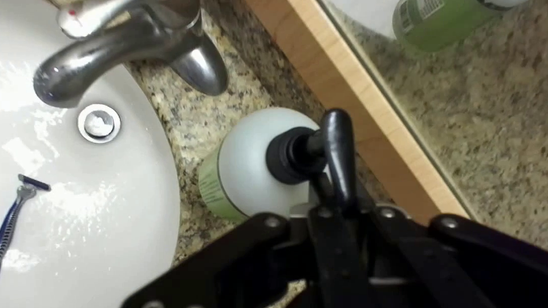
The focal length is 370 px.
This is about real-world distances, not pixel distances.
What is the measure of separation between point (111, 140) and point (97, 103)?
0.173ft

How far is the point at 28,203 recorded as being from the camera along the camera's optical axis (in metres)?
0.450

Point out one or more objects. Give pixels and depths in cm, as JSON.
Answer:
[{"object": "razor", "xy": [7, 234], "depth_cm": 43.4}, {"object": "chrome faucet", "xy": [117, 47], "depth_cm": 30.2}]

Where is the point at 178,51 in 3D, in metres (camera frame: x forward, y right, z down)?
(0.361, -0.093, -0.099)

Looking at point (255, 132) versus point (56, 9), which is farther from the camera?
point (56, 9)

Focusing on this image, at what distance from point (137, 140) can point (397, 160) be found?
0.346 meters

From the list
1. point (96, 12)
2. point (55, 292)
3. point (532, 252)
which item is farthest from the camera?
point (55, 292)

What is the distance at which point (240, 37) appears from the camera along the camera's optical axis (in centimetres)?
38.0

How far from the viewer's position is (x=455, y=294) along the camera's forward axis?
0.082 m

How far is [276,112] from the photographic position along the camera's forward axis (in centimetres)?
19.7

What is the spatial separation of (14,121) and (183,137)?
23.7cm

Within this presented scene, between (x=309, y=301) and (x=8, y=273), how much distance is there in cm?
47.1

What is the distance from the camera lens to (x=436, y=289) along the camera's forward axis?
0.085 metres

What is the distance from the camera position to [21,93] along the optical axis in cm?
45.6

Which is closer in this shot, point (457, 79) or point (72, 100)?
point (72, 100)

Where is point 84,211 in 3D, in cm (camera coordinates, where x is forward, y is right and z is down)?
(47.3, -24.2, 7.4)

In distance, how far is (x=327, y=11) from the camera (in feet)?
0.938

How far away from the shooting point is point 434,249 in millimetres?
100
